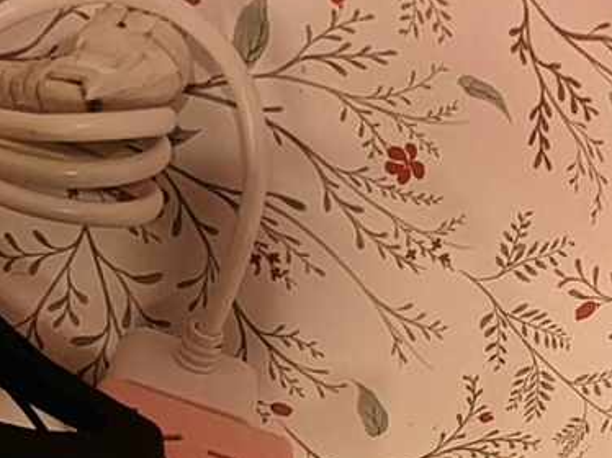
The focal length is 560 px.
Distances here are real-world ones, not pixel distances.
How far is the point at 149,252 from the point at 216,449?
0.075m

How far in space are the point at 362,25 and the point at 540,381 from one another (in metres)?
0.158

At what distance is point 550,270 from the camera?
0.206 meters

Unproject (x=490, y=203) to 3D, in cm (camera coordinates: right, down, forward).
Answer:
(6.7, -1.0, 19.7)

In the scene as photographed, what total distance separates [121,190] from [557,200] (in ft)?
0.513

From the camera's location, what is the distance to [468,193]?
19.5cm

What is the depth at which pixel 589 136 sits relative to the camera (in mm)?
197

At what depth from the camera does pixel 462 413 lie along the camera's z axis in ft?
0.702

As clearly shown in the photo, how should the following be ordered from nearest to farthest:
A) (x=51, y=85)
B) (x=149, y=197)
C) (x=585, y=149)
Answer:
(x=51, y=85)
(x=149, y=197)
(x=585, y=149)

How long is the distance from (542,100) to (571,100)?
0.014 meters

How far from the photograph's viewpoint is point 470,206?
19.6 centimetres

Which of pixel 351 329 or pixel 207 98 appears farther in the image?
pixel 351 329

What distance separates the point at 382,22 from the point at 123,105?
0.090 meters

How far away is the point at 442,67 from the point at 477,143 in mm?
29

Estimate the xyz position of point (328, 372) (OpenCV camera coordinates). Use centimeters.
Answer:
(0.9, 5.2, 20.1)

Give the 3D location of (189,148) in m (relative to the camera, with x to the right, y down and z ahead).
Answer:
(-0.038, -0.027, 0.178)

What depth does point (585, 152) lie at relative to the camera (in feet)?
0.651

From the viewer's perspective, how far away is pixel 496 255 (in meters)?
0.201

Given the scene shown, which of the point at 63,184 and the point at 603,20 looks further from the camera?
the point at 603,20

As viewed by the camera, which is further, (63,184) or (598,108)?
(598,108)

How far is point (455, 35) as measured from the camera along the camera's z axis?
0.183m

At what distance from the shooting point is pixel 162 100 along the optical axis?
14.7cm

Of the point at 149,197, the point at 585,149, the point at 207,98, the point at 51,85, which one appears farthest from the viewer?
the point at 585,149
